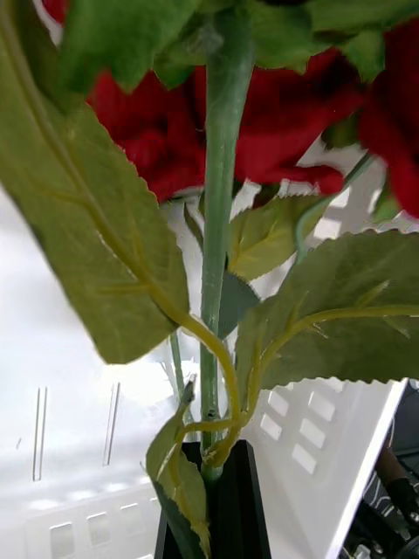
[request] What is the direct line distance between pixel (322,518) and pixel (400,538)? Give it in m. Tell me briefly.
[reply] It's about 0.366 m.
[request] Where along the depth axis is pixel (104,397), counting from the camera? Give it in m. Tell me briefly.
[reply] I'd say 0.240 m.
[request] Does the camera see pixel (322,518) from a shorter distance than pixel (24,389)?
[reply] No.
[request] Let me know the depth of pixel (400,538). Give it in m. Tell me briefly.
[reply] 0.495 m, roughly.
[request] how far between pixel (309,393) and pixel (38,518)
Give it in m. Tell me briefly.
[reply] Straight line: 0.221 m.
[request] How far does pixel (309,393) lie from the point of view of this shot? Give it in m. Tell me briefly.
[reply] That's 0.271 m.
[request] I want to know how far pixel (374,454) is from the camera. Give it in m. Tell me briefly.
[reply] Roughly 0.239 m from the viewpoint.
